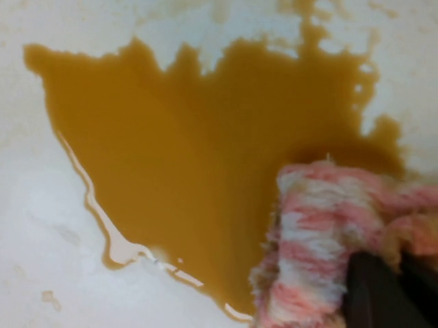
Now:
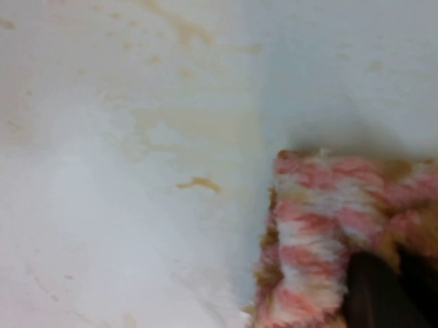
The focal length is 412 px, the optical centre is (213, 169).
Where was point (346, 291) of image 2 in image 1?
on the gripper
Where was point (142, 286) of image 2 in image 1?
[26, 245]
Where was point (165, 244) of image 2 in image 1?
[27, 200]
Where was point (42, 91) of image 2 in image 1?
out of view
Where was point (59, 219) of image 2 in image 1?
out of view
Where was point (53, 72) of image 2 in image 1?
out of view
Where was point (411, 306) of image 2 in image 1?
on the gripper
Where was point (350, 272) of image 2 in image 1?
on the gripper
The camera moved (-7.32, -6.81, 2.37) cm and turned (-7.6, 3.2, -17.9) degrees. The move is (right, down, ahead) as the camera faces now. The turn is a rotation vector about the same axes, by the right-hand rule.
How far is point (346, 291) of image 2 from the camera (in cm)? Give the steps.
Same point in image 1: it moves with the camera, so can't triangulate
Depth: about 10.8 cm
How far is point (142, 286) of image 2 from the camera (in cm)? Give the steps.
Same point in image 1: (26, 245)
Lens distortion: small
Corrected for the turn = (26, 245) rotated by (7.6, -3.2, 17.9) degrees = (-7, 126)
Disparity in y = 126 - 286 = -160 px
Pixels from centre = 126 - 169 = -43 px
Depth = (focal length * move down - pixels from centre * move ahead) / disparity = (412 * (-6.81) - (-43) * 2.37) / (-160) = (-2805.72 - (-101.91)) / (-160) = -2703.81 / (-160) = 16.9 cm
